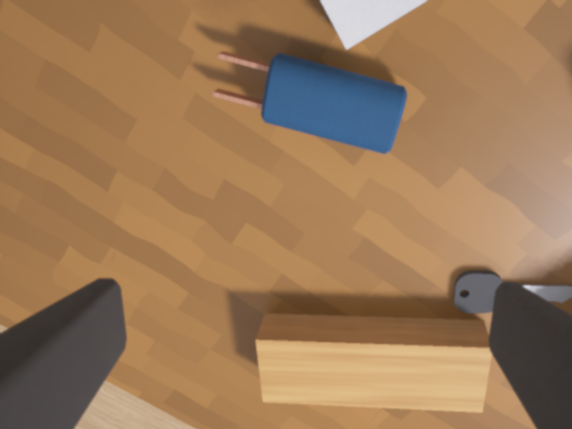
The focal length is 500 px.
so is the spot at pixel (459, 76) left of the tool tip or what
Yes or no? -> no
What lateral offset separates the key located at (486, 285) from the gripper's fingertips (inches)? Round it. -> 3 in right
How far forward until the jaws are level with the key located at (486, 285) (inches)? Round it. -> 4 in
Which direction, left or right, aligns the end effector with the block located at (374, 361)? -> right
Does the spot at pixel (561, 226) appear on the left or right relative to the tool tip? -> right
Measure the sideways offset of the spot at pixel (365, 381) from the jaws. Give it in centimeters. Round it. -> 2 cm right
